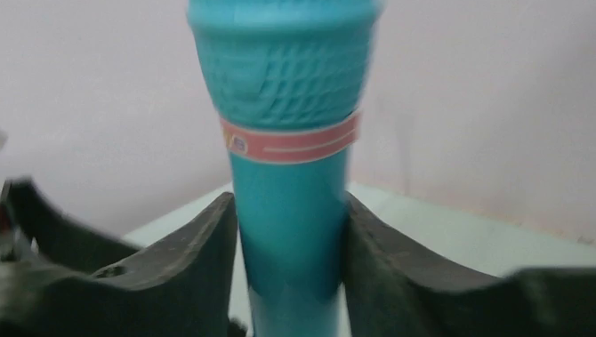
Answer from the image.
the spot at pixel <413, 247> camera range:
90 mm
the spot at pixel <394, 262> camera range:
81 mm
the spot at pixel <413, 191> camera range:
670 mm
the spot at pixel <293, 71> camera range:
78 mm
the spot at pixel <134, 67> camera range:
729 mm
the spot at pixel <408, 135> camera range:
668 mm
